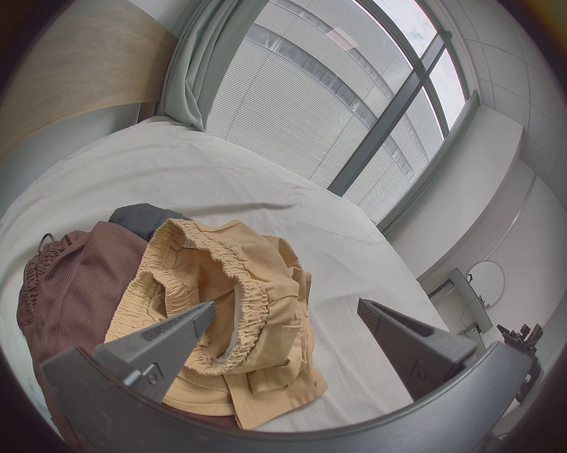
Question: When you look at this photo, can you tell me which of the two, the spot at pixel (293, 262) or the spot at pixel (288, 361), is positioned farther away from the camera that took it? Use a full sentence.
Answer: Between the spot at pixel (288, 361) and the spot at pixel (293, 262), the one that lies farther from the camera is the spot at pixel (293, 262).

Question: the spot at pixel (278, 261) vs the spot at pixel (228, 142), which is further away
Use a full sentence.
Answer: Comparing the spot at pixel (228, 142) and the spot at pixel (278, 261), the more distant object is the spot at pixel (228, 142).

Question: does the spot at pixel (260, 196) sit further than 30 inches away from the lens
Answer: No

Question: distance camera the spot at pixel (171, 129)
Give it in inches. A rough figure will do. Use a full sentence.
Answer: The image puts the spot at pixel (171, 129) at a depth of 22 inches.

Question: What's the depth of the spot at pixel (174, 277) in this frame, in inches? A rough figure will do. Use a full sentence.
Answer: The spot at pixel (174, 277) is at a depth of 5 inches.

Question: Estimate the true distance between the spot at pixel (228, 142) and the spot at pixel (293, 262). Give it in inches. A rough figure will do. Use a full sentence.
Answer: Between the spot at pixel (228, 142) and the spot at pixel (293, 262), the distance is 37 inches.

